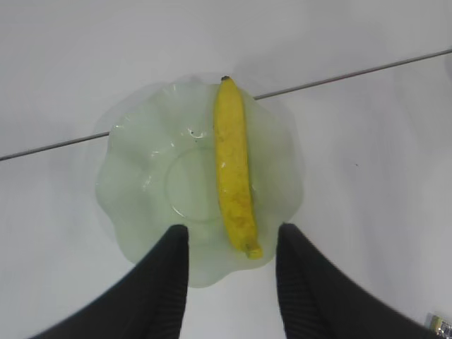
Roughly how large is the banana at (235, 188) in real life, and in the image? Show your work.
Real size: about 19.0 cm
Endpoints: (221, 78), (243, 251)
Size in pixels = sqrt((243 - 221)^2 + (251 - 78)^2) = 174 px
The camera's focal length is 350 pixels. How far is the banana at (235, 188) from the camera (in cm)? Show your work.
Distance = focal length * real size / size in pixels = 350 * 19.0 / 174 = 38.2 cm
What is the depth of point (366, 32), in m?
0.481
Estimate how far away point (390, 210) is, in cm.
42.0
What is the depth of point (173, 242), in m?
0.102
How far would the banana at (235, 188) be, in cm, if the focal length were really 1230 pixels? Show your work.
Distance = focal length * real size / size in pixels = 1230 * 19.0 / 174 = 134.3 cm
